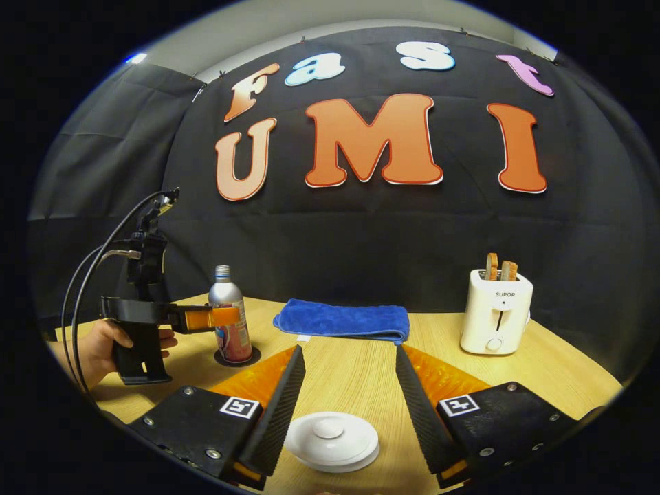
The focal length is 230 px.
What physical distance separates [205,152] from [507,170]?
3.476 feet

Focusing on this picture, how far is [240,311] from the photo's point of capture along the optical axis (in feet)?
1.12

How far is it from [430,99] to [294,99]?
429 mm

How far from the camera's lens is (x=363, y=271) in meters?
0.58

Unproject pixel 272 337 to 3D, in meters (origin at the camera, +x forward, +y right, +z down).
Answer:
(0.453, -0.136, 0.233)

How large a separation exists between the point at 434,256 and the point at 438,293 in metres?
0.12

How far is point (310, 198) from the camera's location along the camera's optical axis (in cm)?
59.7

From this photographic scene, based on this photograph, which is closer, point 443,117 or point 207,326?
point 207,326

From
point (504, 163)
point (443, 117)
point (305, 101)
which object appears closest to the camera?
point (504, 163)

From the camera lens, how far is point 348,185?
552mm

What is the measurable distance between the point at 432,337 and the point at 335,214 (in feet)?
1.39

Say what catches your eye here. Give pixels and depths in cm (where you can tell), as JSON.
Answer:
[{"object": "white toaster", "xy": [496, 313], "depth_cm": 27.2}, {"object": "wooden table", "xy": [352, 372], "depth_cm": 31.5}, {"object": "white round lid", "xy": [331, 438]}, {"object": "folded blue cloth", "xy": [338, 320], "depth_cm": 50.4}]

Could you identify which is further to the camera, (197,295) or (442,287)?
(197,295)

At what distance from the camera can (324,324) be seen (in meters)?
0.49

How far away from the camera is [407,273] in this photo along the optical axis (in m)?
0.54

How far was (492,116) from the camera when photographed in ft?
1.15

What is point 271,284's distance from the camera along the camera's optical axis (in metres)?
0.70

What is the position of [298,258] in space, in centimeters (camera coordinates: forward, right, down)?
(64.4, -9.3, 3.8)
